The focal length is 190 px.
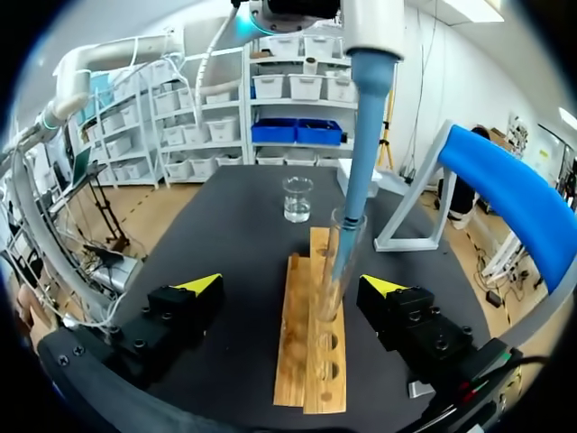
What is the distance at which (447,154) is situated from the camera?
0.661 ft

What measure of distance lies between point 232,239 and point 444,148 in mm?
423

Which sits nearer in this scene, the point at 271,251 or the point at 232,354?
the point at 232,354

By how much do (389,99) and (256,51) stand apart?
149.8 centimetres

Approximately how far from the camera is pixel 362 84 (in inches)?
2.51

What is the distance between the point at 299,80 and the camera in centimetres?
132.8

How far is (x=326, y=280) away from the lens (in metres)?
0.13

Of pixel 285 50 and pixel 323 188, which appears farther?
pixel 285 50

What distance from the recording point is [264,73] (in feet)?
5.55

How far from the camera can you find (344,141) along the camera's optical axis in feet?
5.81

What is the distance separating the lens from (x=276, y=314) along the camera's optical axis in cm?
25.0

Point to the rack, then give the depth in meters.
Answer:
(309,361), 0.129 meters

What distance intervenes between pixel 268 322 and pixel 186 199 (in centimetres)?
204.4

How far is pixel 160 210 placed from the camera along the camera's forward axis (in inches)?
68.23

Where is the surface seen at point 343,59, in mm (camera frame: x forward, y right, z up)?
(1229, 441, 1313)

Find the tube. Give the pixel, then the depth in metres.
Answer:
[337, 270], 0.119 metres

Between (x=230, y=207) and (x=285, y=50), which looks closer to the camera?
(x=230, y=207)

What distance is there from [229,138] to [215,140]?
15.6 cm

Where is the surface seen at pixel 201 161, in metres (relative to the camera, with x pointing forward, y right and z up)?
(1.916, -1.019, 0.549)
